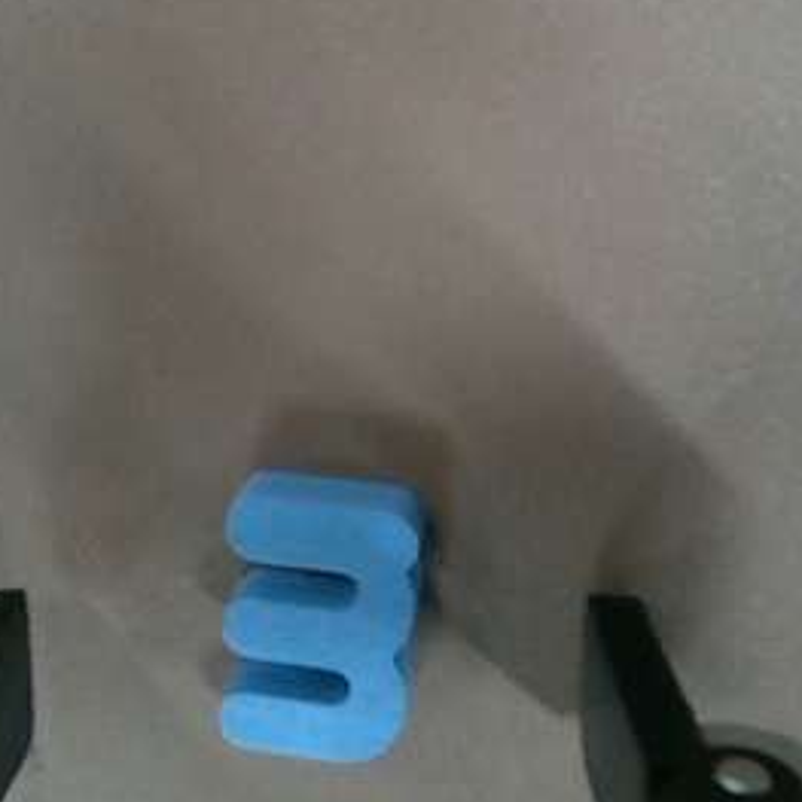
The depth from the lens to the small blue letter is 142mm.
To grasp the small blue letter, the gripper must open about 23mm.
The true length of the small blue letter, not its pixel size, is 36mm.
